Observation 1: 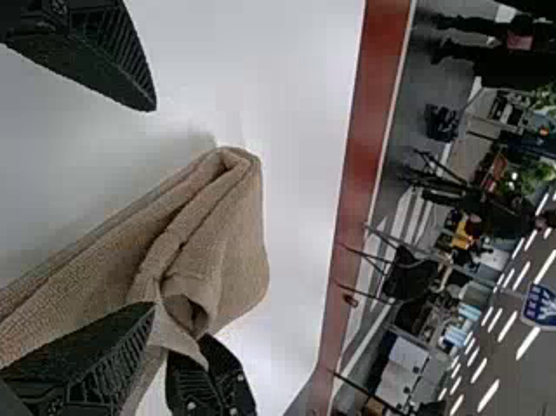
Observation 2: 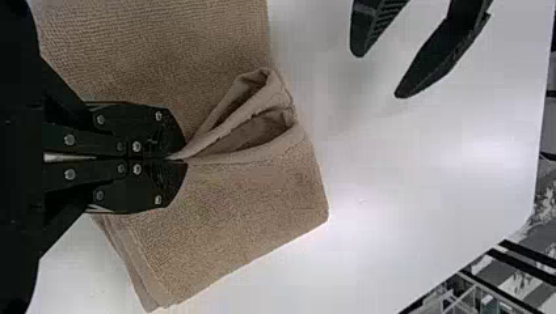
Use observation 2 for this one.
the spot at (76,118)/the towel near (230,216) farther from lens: The towel near (230,216).
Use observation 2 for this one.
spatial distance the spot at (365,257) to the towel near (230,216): 0.2 m.
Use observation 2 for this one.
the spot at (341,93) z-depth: 0.3 m.
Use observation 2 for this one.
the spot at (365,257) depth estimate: 0.4 m.
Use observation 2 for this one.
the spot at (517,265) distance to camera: 1.8 m.
